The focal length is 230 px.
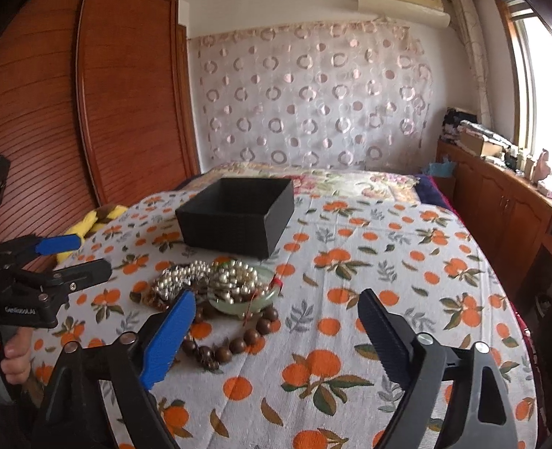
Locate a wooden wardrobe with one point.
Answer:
(95, 113)

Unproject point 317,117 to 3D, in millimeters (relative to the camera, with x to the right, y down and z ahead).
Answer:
(383, -997, 1912)

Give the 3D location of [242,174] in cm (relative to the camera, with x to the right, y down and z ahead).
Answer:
(-20.8, -31.5, 138.3)

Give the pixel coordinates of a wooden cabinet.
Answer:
(505,205)

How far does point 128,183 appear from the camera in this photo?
0.921m

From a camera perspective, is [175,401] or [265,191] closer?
[175,401]

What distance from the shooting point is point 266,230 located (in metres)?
0.246

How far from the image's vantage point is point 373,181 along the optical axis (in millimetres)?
1203

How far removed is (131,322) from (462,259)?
404mm

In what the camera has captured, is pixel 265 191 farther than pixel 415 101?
No

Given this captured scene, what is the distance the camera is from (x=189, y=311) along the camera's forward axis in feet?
0.324

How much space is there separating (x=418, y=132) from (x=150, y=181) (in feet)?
7.194

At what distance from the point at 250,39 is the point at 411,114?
1673 mm

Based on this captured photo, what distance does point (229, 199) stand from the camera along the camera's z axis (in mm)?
376

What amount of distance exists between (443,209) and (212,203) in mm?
414

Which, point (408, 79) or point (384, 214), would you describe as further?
point (408, 79)

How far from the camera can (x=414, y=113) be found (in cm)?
160.8

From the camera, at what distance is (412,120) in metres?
1.645

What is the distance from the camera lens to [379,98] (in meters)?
1.658
